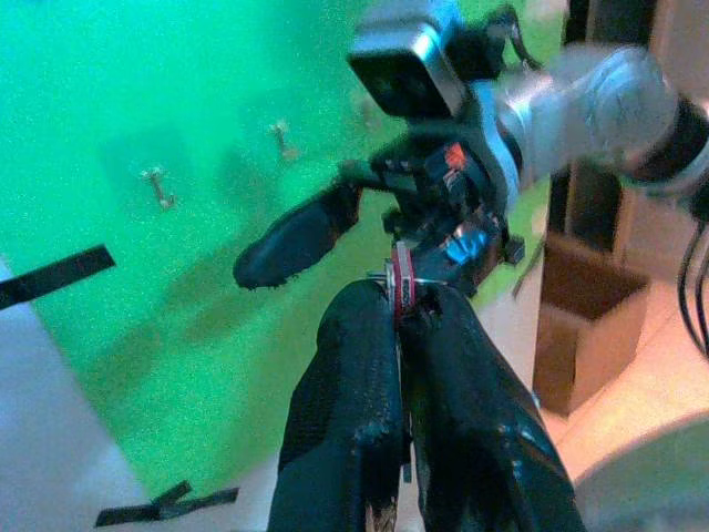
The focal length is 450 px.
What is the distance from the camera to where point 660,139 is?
27.5cm

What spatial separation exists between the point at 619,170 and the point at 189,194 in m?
0.288

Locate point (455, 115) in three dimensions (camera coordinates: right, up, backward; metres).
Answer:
(0.044, 0.068, -0.205)

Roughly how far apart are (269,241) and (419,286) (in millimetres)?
167

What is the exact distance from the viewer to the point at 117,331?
30.9 centimetres

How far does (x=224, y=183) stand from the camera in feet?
1.037

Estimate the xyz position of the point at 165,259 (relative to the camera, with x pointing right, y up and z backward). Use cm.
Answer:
(-13.3, 0.4, -31.0)

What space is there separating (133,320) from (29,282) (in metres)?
0.067

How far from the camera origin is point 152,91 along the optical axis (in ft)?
0.889

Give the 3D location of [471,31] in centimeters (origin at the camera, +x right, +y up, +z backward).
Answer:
(4.6, 9.5, -18.2)

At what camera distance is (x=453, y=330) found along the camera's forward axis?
0.245ft

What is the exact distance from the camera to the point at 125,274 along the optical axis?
29.8 cm

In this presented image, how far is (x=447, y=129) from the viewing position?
0.211 m

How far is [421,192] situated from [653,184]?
0.206 meters

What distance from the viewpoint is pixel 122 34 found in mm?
253

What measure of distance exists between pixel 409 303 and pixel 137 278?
268 mm

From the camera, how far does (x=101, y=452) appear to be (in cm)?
33.2

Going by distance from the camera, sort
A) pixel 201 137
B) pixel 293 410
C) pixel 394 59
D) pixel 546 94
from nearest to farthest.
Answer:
1. pixel 293 410
2. pixel 394 59
3. pixel 546 94
4. pixel 201 137

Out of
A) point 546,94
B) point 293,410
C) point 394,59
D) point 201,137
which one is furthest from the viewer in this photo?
point 201,137

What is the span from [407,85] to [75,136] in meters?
0.191

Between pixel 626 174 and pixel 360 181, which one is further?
pixel 626 174

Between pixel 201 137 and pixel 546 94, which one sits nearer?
pixel 546 94

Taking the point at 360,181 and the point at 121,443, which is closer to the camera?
the point at 360,181
